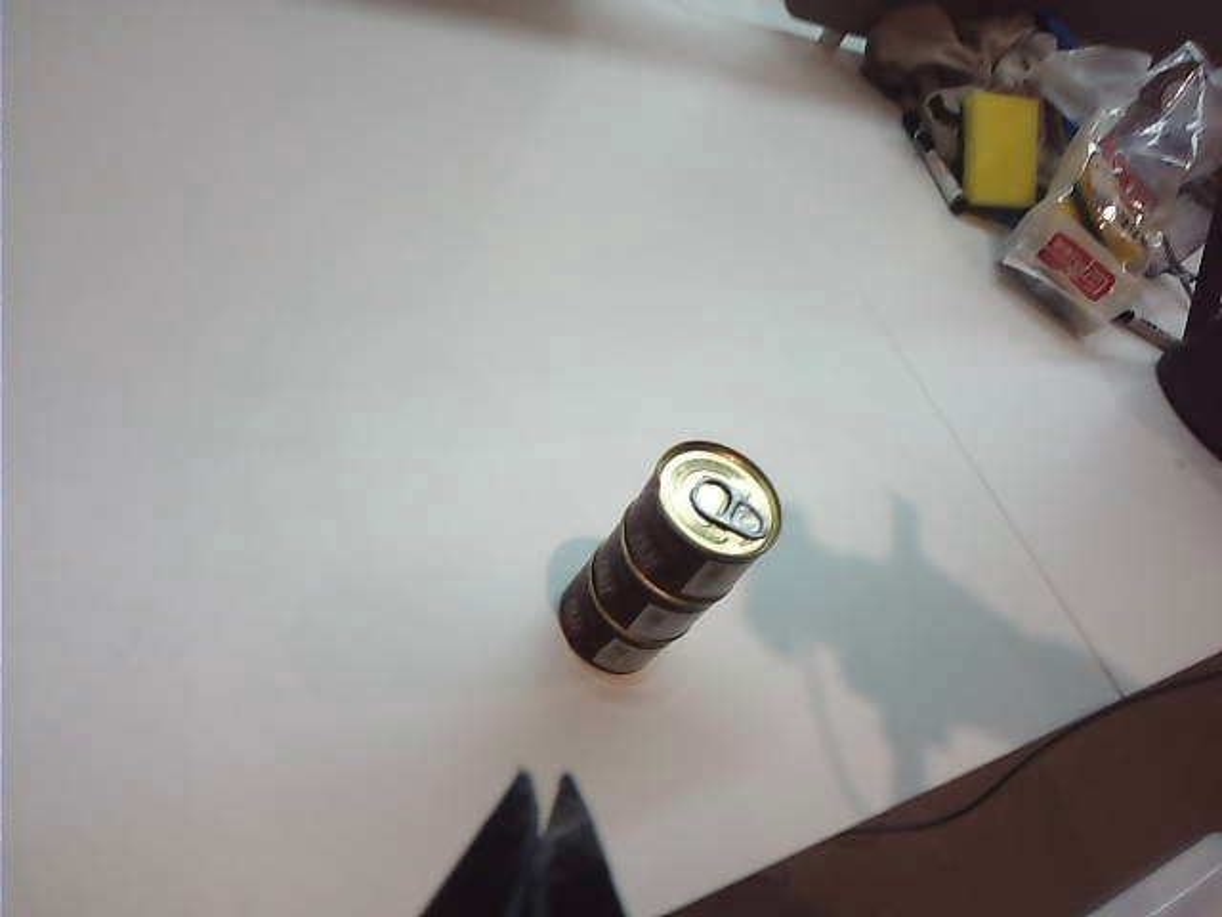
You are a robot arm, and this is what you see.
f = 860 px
Input: Set the gripper width for the gold lid: how wide is it? Reply in plain English.
Output: The estimated width of the gold lid is 52mm.
Input: Is the gold lid or the yellow sponge the nearer one? Reply in plain English.
Output: Between the gold lid and the yellow sponge, the one more in the foreground is the gold lid.
Input: Can you estimate how far the yellow sponge @ (999,123) is from the gold lid @ (715,495)? Reply in plain English.
Output: Taking depth into account, the gold lid @ (715,495) and the yellow sponge @ (999,123) are 694mm apart.
